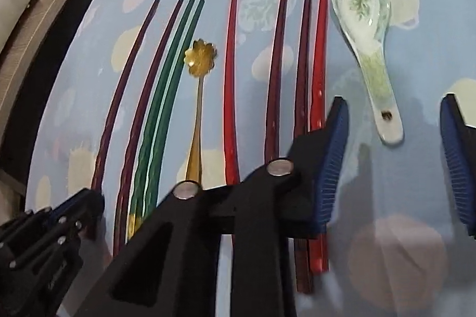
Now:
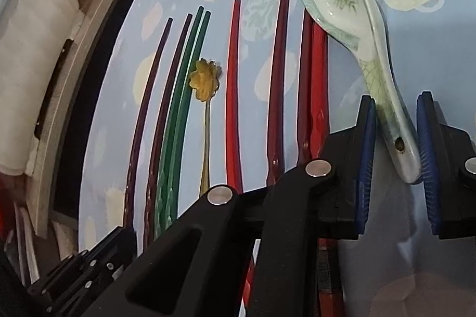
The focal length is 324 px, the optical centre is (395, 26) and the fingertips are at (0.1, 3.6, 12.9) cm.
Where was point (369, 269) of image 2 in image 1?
[347, 212]
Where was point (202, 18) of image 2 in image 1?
[196, 4]
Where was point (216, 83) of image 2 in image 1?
[211, 62]
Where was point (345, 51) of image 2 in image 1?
[344, 48]
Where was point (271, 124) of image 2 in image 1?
[270, 100]
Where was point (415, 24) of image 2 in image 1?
[395, 36]
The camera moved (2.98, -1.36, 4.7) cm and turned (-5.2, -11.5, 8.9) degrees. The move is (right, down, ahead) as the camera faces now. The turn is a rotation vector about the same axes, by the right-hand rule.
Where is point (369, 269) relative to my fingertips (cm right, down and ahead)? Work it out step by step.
Same point in image 1: (347, 212)
Lens distortion: too large to triangulate
Depth by eye ~ 9.4 cm
Right of the camera ~ -0.9 cm
Down from the camera ~ 8.9 cm
Offset = (right, down, depth) - fingertips = (-0.9, 8.9, 9.4) - (0.1, 3.6, 12.9) = (-1.0, 5.3, -3.5) cm
Is that point where the fingertips would close? no
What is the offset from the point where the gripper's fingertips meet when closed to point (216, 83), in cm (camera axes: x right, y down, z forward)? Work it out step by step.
Same point in image 1: (211, 62)
Lens distortion: noticeable, but triangulation still works here
With the camera's turn undone = (211, 62) rotated by (5.2, 11.5, -8.9) degrees = (295, 51)
Shift in x = 295 - 216 = 79 px
Pixels from centre = 295 - 395 = -100 px
Depth = (focal length * move right - pixels from centre * move ahead) / shift = (324 * 2.98 - (-100) * 4.7) / 79 = (965.52 - (-470)) / 79 = 1435.52 / 79 = 18.2 cm
Right of the camera ~ -11.5 cm
Down from the camera ~ 3.6 cm
Offset = (right, down, depth) - fingertips = (-11.5, 3.6, 18.2) - (0.1, 3.6, 12.9) = (-11.6, 0.0, 5.3) cm
Is that point where the fingertips would close? no
